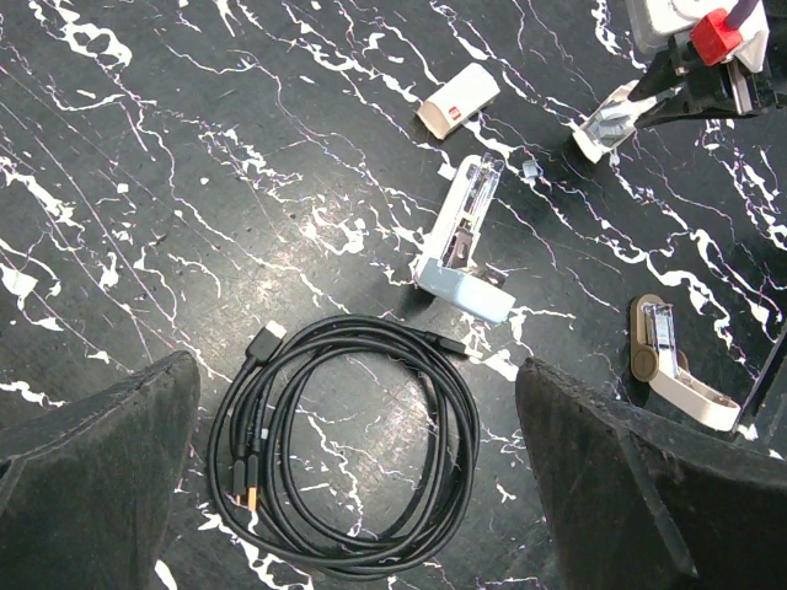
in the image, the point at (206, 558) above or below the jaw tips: below
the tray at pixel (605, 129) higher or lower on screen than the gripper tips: higher
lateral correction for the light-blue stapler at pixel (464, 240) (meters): right 0.067
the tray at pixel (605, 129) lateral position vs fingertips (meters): right 0.184
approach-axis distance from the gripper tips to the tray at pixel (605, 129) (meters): 0.272
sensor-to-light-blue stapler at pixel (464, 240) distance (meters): 0.343
